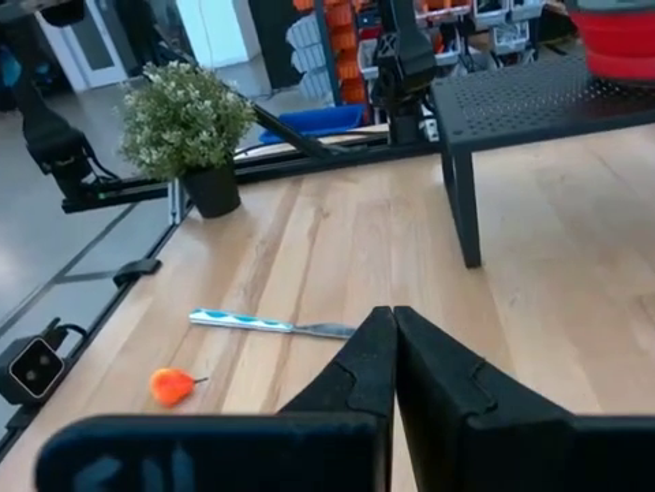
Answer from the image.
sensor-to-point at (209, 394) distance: 38cm.
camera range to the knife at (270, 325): 43cm.
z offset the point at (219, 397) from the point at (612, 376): 7cm.
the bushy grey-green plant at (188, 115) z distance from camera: 56cm.
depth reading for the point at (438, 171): 64cm.
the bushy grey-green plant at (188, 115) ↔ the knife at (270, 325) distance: 30cm.
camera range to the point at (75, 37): 532cm.
